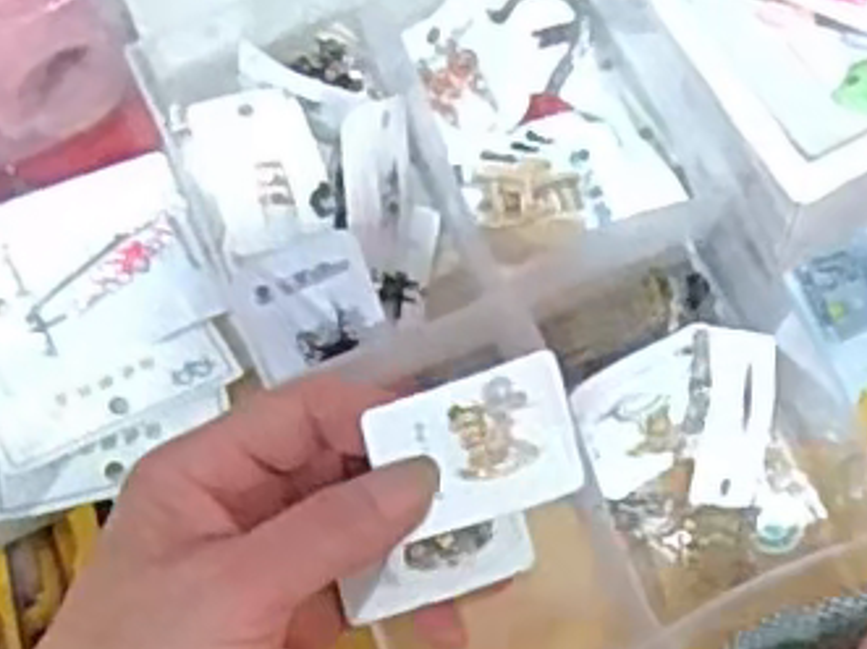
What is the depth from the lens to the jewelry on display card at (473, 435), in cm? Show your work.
Edges: (370, 466), (569, 399)
True span across the line of sight ≈ 5.1 cm
Apparent span = √((569 - 370)² + (466 - 399)²) = 210 px
Focal length ≈ 1460 px
Distance from the camera = focal length × true span / apparent span = 1460 × 5.1 / 210 = 35.5 cm
